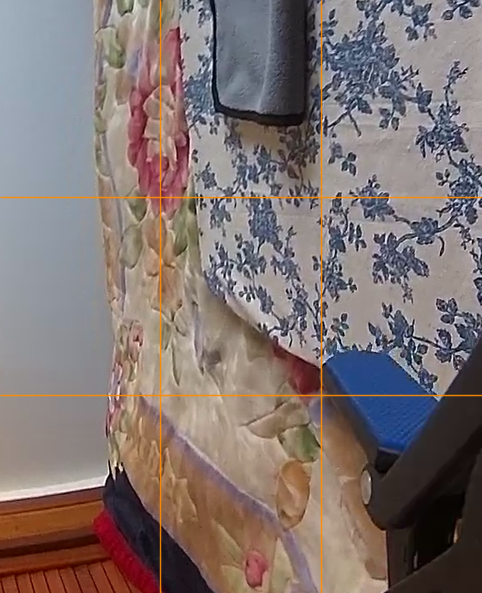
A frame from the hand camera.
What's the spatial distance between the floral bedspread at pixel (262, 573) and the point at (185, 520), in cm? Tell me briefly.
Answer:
Around 18.6 centimetres.
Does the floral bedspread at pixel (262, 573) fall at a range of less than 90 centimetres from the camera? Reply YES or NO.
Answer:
YES
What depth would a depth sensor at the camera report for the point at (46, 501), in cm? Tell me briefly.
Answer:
Around 192.9 centimetres.
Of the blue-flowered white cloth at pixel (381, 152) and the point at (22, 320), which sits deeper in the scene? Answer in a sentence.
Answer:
The point at (22, 320) sits farther back.
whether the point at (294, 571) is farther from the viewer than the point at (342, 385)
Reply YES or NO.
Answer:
YES
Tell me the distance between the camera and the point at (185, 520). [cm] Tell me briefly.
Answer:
Close to 80.9 centimetres.
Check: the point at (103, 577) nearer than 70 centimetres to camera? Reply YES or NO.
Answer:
NO
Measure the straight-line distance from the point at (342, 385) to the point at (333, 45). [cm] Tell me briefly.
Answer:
34.8 centimetres
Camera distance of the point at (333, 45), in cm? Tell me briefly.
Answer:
Close to 41.8 centimetres.
